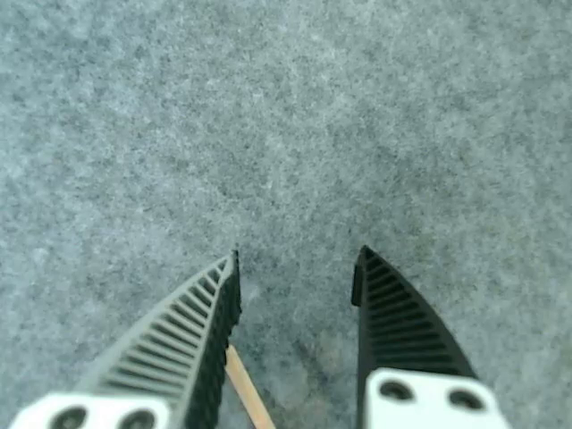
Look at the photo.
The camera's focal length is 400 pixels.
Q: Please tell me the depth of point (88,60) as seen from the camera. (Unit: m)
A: Around 0.120 m.
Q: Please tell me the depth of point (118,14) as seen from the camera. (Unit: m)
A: Around 0.121 m.
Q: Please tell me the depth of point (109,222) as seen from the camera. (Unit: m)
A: Around 0.122 m.
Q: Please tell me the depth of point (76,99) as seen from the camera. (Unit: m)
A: Around 0.119 m.
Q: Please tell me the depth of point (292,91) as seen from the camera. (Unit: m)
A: Around 0.132 m.
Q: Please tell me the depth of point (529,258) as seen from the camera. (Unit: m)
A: Around 0.152 m.
